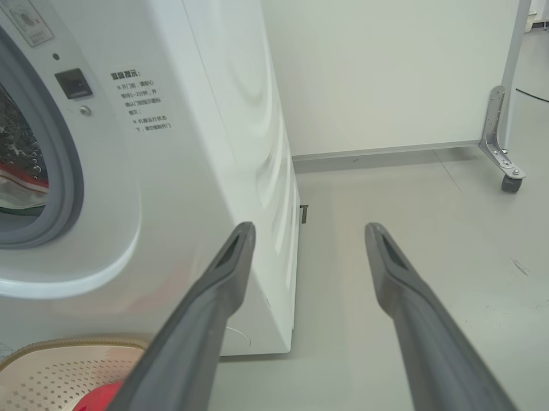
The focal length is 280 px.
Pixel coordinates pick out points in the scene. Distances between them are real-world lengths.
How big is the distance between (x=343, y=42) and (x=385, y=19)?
0.103 metres

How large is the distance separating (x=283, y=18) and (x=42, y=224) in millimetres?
634

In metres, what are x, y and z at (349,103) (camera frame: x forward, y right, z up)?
(0.765, 0.204, 0.278)

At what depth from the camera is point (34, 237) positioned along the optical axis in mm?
346

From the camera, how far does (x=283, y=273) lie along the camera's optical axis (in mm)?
478

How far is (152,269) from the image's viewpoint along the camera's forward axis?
0.339 m

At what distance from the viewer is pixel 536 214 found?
0.610 meters

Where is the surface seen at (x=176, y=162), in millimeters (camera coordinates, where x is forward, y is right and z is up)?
(253, -83, 37)

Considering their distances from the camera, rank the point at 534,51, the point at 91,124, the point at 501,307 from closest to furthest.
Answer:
the point at 91,124, the point at 501,307, the point at 534,51

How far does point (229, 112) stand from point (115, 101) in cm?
11.4

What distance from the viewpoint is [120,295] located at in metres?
0.374

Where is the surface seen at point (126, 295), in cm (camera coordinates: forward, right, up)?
(37.3, -19.2, -11.7)

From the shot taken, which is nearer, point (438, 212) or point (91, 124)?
point (91, 124)

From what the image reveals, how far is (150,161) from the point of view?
25.4 centimetres

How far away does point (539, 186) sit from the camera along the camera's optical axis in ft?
2.241

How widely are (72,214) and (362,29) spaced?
690 mm

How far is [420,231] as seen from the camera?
2.127ft

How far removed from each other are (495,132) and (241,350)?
34.39 inches

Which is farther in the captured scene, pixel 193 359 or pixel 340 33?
pixel 340 33

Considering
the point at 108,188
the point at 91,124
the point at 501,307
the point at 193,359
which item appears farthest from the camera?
the point at 501,307

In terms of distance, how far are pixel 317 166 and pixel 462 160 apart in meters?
0.470

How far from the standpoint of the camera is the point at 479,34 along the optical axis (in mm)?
630

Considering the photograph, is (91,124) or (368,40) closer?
(91,124)
